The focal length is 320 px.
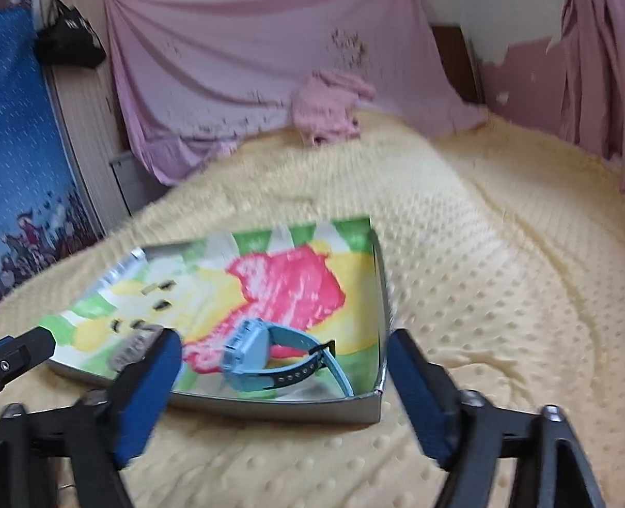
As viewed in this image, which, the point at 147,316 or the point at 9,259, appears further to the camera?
the point at 9,259

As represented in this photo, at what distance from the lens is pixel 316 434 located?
18.1 centimetres

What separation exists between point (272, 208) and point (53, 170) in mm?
986

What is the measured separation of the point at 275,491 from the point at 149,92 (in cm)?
166.3

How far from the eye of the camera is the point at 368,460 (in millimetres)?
159

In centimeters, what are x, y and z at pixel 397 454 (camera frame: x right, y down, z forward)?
(5.4, 11.9, 15.8)

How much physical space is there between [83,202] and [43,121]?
414 mm

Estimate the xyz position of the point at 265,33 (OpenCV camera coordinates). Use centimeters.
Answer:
(-21.3, -112.5, 132.9)

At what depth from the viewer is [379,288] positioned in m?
0.30

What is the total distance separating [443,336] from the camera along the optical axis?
0.24m

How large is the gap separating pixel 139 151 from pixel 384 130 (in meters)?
1.07

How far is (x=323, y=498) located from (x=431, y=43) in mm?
1772

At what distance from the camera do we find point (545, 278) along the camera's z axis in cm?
34.8

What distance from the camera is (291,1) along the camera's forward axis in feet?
4.18

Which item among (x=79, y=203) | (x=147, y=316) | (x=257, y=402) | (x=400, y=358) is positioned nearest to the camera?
(x=400, y=358)

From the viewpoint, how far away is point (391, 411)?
191mm

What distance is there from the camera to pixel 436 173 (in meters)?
0.61

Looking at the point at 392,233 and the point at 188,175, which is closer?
the point at 392,233

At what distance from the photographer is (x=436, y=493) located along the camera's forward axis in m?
0.13

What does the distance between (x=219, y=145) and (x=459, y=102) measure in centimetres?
113.6

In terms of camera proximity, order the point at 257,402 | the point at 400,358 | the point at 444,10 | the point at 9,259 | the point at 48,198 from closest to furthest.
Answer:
the point at 400,358, the point at 257,402, the point at 9,259, the point at 48,198, the point at 444,10

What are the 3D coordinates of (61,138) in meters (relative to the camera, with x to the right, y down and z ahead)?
(-1.034, -0.486, 0.952)

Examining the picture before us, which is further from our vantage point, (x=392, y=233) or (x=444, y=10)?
(x=444, y=10)
